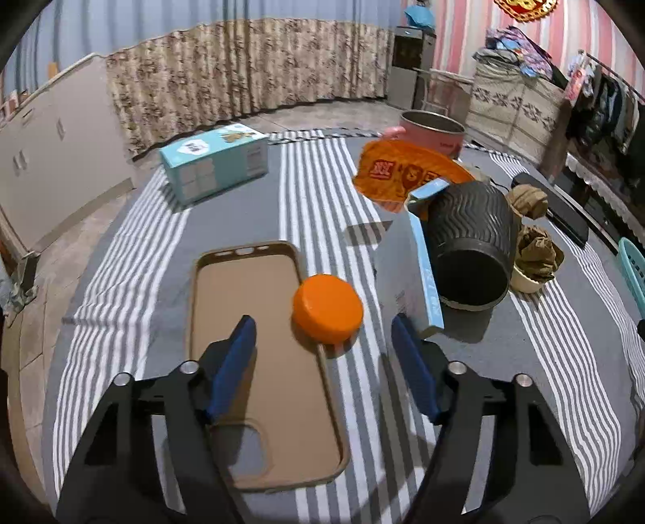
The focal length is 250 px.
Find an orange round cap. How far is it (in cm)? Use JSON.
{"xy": [327, 308], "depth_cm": 12.4}
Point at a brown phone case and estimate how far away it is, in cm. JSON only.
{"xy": [241, 282], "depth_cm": 15.5}
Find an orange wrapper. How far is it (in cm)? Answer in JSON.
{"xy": [403, 173], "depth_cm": 16.3}
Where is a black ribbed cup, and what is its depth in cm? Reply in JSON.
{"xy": [471, 233], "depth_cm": 12.0}
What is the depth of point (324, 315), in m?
0.122
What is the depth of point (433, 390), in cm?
6.4
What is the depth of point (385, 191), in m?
0.172
